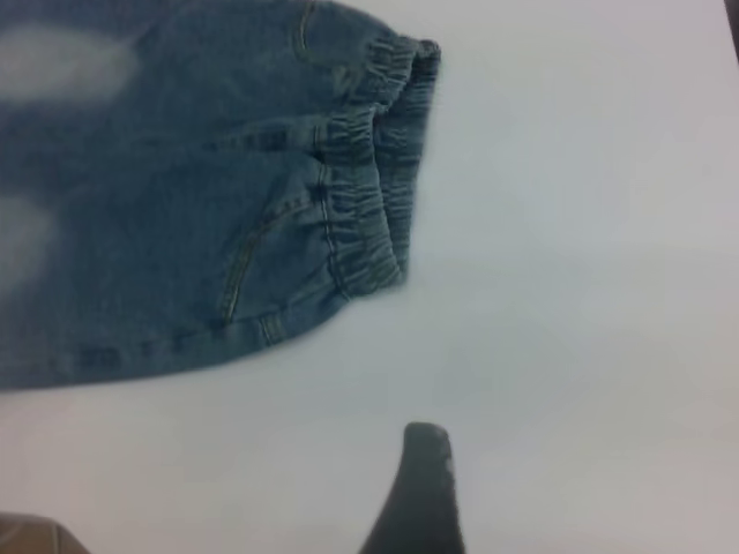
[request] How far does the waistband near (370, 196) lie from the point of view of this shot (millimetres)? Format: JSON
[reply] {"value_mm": 502}
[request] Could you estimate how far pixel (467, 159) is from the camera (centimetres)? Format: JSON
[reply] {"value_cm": 51.6}
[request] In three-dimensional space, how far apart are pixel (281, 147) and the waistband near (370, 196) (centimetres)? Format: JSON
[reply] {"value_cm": 8.6}
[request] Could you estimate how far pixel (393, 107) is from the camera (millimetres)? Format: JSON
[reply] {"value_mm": 545}
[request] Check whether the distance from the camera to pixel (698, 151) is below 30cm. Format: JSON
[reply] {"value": false}
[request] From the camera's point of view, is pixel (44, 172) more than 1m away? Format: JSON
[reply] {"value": false}
